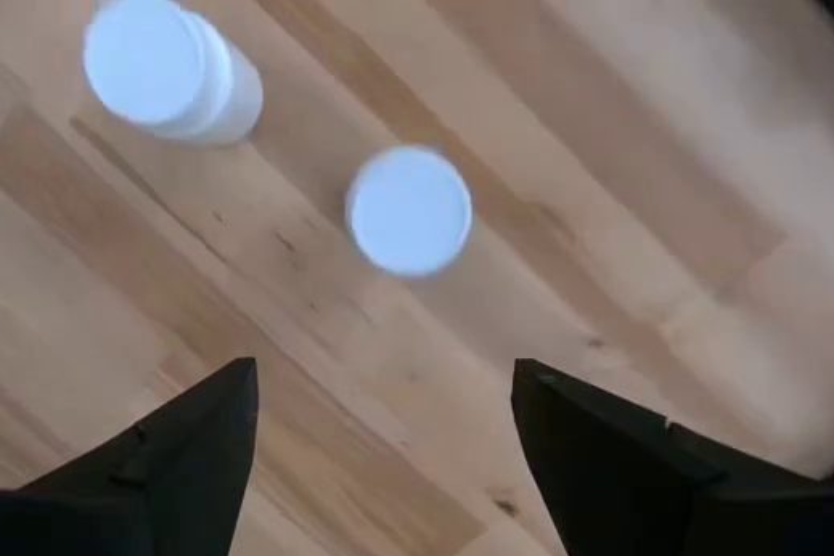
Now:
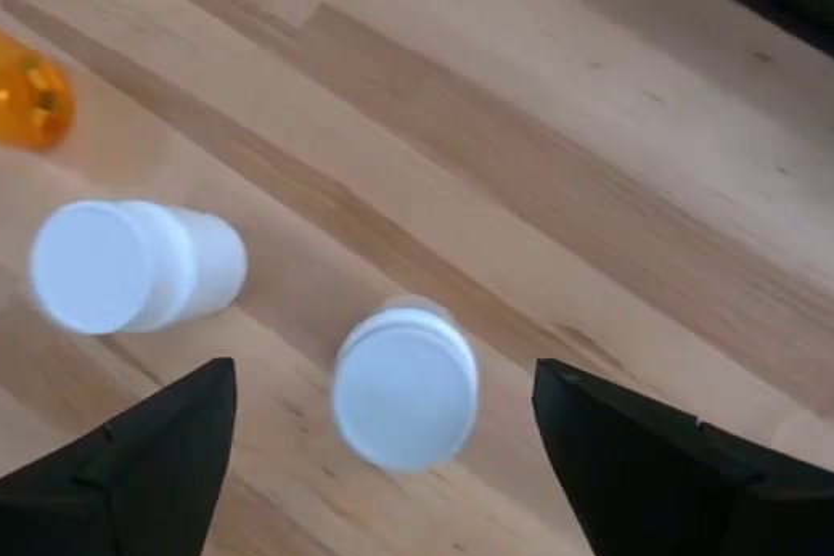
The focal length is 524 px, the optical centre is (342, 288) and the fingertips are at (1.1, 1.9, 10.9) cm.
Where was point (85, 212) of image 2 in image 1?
[144, 5]
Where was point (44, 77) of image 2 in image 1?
out of view
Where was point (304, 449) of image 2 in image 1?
[292, 283]
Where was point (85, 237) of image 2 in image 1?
[144, 30]
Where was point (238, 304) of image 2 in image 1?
[250, 140]
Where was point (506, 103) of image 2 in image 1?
out of view
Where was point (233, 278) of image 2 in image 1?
[252, 111]
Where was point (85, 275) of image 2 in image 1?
[137, 66]
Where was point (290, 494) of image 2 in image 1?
[279, 325]
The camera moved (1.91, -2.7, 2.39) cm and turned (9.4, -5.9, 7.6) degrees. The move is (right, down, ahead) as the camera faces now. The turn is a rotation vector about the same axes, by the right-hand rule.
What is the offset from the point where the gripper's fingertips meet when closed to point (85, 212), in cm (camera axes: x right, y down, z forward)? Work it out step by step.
In image 1: (144, 5)
Lens distortion: small
Corrected for the turn = (144, 5) rotated by (-9.4, 5.9, -7.6) degrees = (188, 137)
Shift in x = 188 − 85 = 103 px
Pixels from centre = 188 − 342 = -154 px
Depth = (focal length × move right − pixels from centre × move ahead) ÷ shift = (524 × 1.91 − (-154) × 2.39) ÷ 103 = (1000.84 − (-368.06)) ÷ 103 = 1368.9 ÷ 103 = 13.3 cm
Right of the camera = (x − centre x) × depth ÷ focal length = (85 − 342) × 13.3 ÷ 524 = -6.5 cm
Down from the camera = (y − centre y) × depth ÷ focal length = (212 − 288) × 13.3 ÷ 524 = -1.9 cm
Offset = (right, down, depth) − fingertips = (-6.5, -1.9, 13.3) − (1.1, 1.9, 10.9) = (-7.6, -3.8, 2.4) cm
Between the fingers? no
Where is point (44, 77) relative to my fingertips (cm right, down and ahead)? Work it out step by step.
In image 1: out of view, so can't triangulate
Depth ≈ 19.4 cm
Right of the camera ≈ -11.2 cm
Down from the camera ≈ -7.9 cm
Offset = (right, down, depth) − fingertips = (-11.2, -7.9, 19.4) − (1.1, 1.9, 10.9) = (-12.3, -9.8, 8.5) cm
Between the fingers? no
